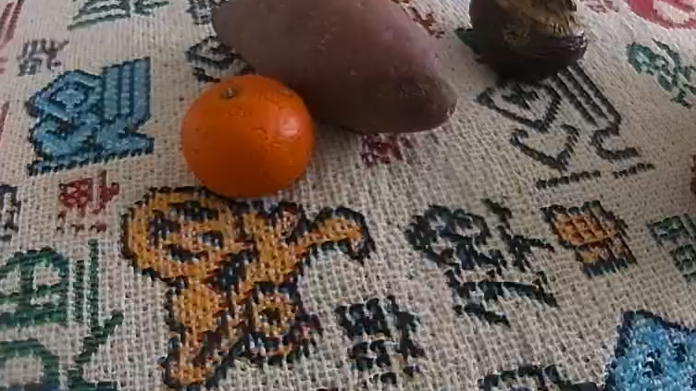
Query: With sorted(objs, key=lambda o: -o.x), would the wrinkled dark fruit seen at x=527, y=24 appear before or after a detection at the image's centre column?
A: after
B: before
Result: B: before
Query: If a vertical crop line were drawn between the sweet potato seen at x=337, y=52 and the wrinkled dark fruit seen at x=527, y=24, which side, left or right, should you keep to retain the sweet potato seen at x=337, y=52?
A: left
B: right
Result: A: left
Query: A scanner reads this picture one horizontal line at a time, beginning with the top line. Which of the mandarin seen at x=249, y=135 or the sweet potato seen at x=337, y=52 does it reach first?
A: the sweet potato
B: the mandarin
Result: A: the sweet potato
